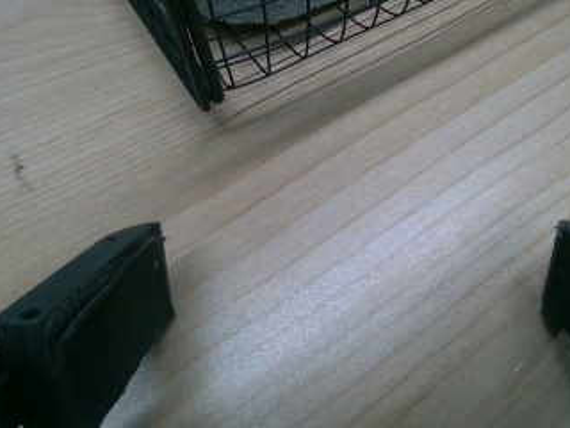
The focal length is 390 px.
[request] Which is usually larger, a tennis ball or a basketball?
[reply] A basketball is larger than a tennis ball.
[request] Where along the depth axis is point (415, 348), counting from the camera? No need to be exact. Say it as you would aloud.
[reply] nine centimetres
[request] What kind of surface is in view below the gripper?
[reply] It is a light surface with a wood-grain pattern.
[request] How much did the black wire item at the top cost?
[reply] Can't tell from the photo.
[request] Determine whether the basket seen at (205, 54) is positioned at a distance of less than 5 centimetres from the camera. Answer yes or no.
[reply] no
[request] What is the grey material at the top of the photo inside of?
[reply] A black wire basket.
